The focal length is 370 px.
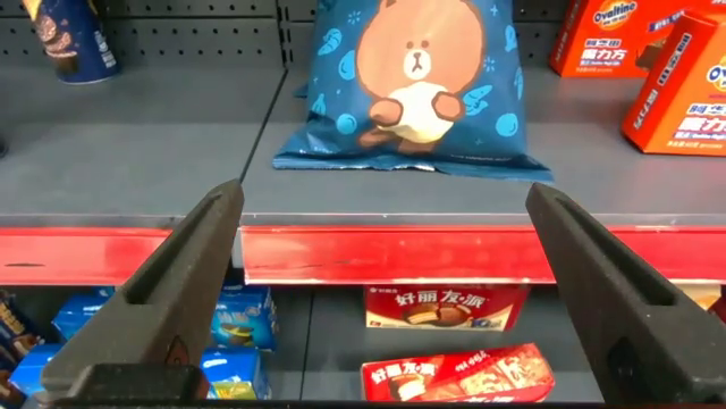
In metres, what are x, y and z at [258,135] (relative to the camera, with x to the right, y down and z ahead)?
(-0.094, -0.062, 0.340)

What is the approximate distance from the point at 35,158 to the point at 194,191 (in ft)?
0.515

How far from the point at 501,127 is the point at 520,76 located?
43 mm

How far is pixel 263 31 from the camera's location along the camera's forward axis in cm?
44.9

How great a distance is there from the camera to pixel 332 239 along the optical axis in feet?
0.816

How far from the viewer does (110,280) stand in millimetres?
259

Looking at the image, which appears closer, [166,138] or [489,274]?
[489,274]

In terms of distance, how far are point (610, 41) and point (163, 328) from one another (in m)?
0.523

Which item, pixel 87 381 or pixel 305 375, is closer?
pixel 87 381

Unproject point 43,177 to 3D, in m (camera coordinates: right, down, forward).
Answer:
(-0.248, -0.020, 0.288)

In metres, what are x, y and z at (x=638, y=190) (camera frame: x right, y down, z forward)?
(0.205, -0.010, 0.272)

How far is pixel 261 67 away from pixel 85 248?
30.6cm

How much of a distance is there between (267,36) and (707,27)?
41.3 centimetres

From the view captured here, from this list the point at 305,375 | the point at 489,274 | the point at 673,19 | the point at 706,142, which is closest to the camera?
the point at 489,274

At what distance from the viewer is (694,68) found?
0.870 feet

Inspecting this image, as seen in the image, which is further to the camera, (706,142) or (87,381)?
(706,142)

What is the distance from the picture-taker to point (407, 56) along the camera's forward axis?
0.251 metres

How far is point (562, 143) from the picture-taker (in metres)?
0.327

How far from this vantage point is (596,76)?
44.6 cm

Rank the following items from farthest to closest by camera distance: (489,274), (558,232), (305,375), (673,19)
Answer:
(305,375) > (673,19) > (489,274) > (558,232)

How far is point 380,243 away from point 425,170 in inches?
3.21

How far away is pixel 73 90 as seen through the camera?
41.5 centimetres

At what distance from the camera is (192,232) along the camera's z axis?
0.322 ft
